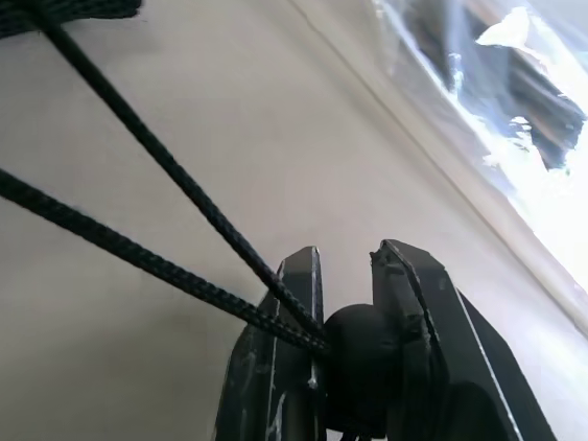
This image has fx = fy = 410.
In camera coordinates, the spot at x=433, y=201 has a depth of 17 cm.
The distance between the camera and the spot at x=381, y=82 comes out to 19 cm.
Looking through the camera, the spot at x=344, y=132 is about 16 cm away.
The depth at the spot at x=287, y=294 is 7 cm.
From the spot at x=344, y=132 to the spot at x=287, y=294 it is 11 cm.
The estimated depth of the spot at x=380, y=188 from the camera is 16 cm.
